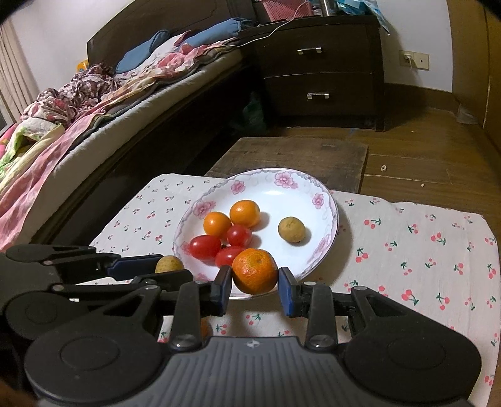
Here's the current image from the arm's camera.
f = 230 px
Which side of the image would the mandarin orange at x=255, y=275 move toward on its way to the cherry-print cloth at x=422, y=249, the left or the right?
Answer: right
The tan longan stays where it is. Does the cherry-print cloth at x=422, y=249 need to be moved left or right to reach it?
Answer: left
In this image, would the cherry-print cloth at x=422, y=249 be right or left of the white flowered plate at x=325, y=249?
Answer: right
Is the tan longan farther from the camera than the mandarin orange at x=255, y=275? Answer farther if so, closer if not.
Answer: farther
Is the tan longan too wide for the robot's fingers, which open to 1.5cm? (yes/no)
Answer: yes
